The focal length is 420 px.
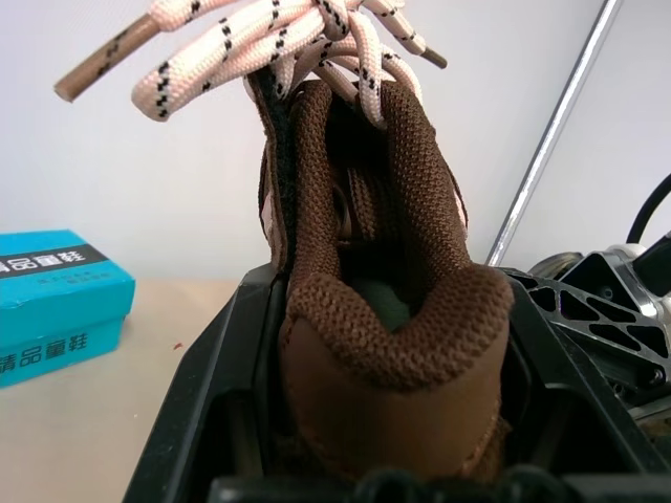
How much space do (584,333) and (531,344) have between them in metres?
0.076

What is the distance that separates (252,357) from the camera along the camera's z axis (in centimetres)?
6.2

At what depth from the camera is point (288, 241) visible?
0.263 ft

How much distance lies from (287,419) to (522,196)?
3.699 feet

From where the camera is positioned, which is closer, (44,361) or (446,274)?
(446,274)

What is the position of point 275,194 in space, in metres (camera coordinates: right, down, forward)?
(-0.012, -0.012, 0.081)

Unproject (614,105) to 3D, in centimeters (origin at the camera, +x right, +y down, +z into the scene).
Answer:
(62.1, -33.4, 91.0)

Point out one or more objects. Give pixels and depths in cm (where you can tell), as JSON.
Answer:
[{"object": "blue box", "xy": [58, 299], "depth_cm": 35.7}, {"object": "pale beige laces", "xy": [263, 47]}]

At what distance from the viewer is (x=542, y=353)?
66 millimetres

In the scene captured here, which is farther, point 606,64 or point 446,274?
point 606,64

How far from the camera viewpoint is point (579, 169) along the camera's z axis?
38.58 inches

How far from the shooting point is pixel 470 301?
60 mm

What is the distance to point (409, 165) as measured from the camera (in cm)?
8.0

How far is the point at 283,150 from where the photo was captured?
8.1 cm

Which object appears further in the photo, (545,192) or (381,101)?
(545,192)

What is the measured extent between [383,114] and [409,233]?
25 millimetres

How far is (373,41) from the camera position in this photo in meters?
0.079
